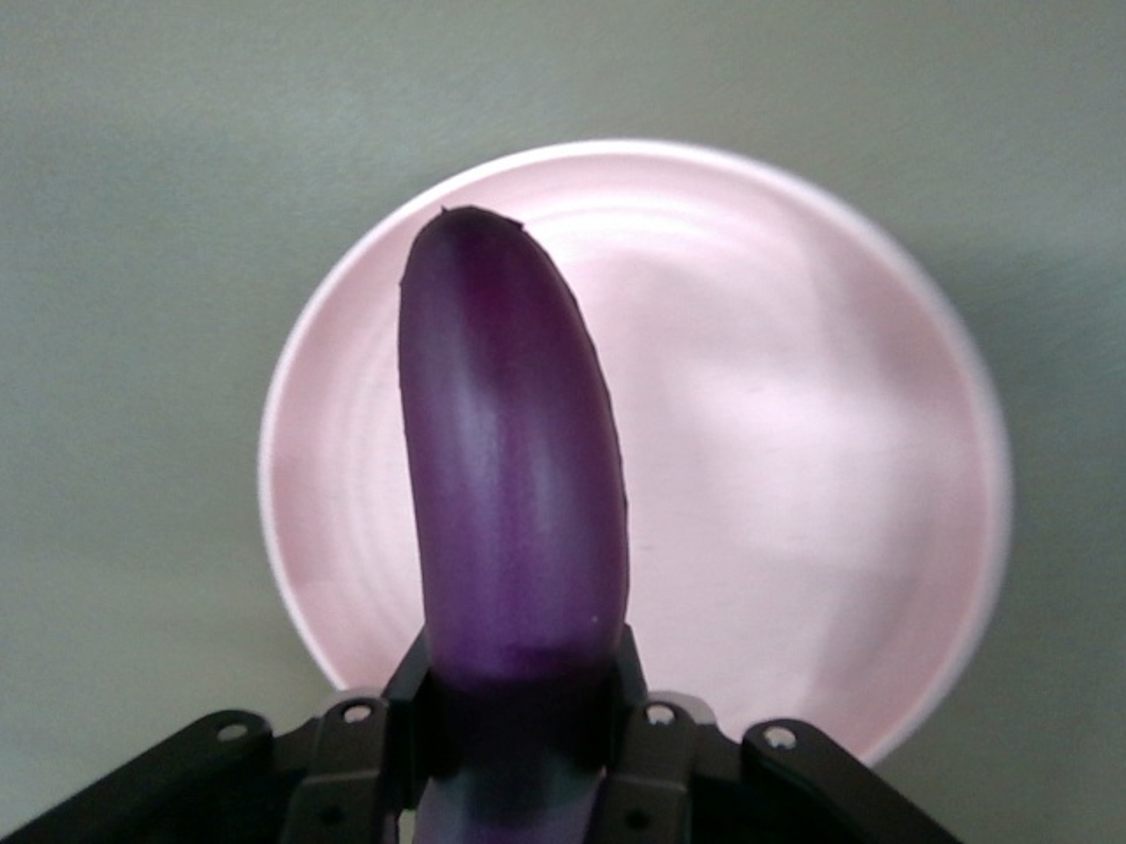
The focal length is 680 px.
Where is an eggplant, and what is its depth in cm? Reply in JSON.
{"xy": [514, 458], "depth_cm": 10.2}
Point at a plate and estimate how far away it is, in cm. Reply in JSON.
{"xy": [815, 452], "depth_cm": 18.3}
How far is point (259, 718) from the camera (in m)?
0.114
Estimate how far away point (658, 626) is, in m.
0.204
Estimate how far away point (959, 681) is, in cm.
20.2
